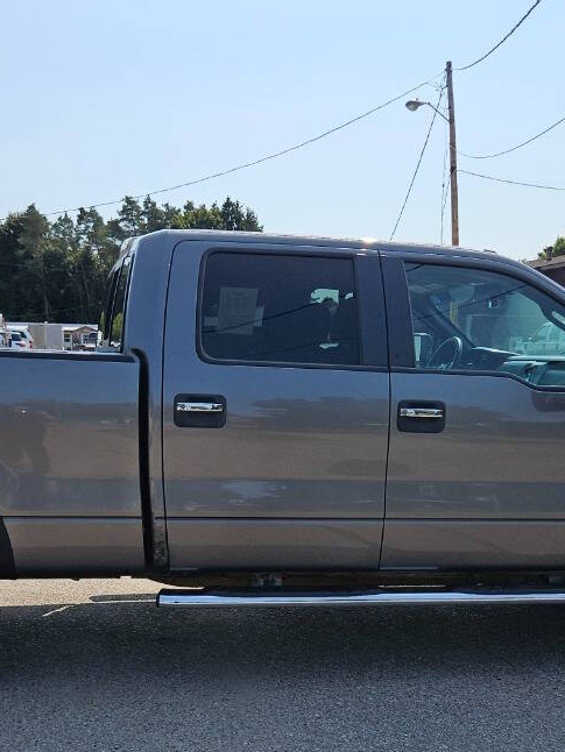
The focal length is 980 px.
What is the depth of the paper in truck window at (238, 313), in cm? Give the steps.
Endpoints: (217, 309), (263, 309)
Physical size ≈ 21.3 cm
Size in pixels = 263 - 217 = 46 px
Distance = focal length · physical size / size in pixels = 980 · 21.3 / 46 = 453.8 cm
